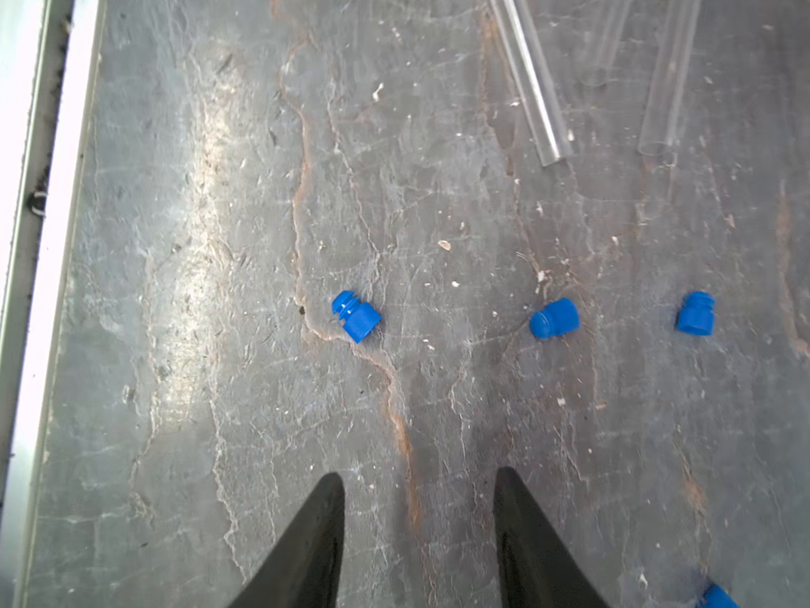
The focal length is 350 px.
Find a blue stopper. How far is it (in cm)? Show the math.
Location: (556, 319)
Endpoints: (531, 330), (577, 309)
Apparent span = √((577 - 531)² + (330 - 309)²) = 51 px
True span ≈ 2.4 cm
Distance = focal length × true span / apparent span = 350 × 2.4 / 51 = 16.5 cm
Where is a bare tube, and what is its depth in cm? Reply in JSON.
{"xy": [658, 135], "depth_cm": 19.8}
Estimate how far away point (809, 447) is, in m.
0.225
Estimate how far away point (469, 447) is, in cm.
18.1
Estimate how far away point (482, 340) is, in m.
0.181
